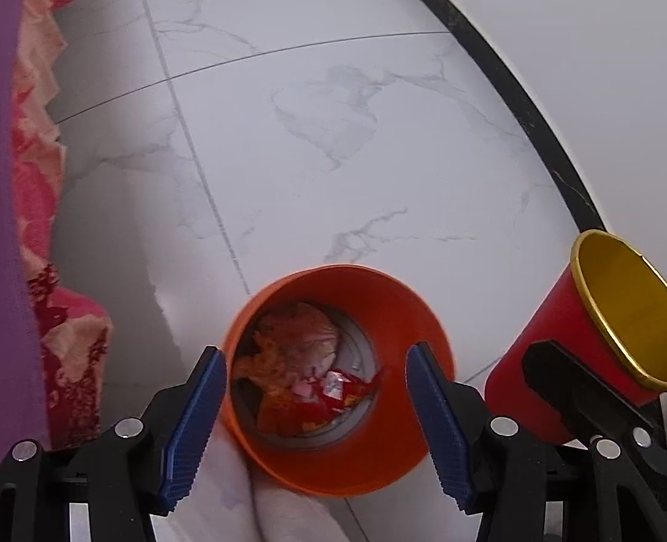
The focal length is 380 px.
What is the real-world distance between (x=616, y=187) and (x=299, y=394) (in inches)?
32.25

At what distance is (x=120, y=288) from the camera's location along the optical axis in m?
0.557

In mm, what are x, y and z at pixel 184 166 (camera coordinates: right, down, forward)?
(-270, -191, 632)

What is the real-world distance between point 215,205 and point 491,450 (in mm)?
625

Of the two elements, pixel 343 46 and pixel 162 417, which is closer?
pixel 162 417

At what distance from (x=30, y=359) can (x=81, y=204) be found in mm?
476

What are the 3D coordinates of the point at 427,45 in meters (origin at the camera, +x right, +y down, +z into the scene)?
(0.262, -0.602, 0.864)

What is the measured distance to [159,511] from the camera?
59 mm

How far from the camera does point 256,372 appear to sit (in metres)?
0.545

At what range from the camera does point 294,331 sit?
0.567 m

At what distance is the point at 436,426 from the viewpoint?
89 millimetres

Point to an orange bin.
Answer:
(414,310)

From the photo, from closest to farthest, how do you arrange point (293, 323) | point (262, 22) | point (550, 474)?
1. point (550, 474)
2. point (293, 323)
3. point (262, 22)

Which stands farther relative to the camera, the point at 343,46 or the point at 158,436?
the point at 343,46

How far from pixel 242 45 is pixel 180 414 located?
0.865 m

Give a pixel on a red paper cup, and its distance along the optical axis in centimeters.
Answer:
(563, 321), 11.0 centimeters

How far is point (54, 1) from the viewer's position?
470 mm

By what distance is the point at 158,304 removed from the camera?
0.567m

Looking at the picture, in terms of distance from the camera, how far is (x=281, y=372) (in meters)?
0.548

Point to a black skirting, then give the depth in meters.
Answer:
(487,55), 0.841 meters
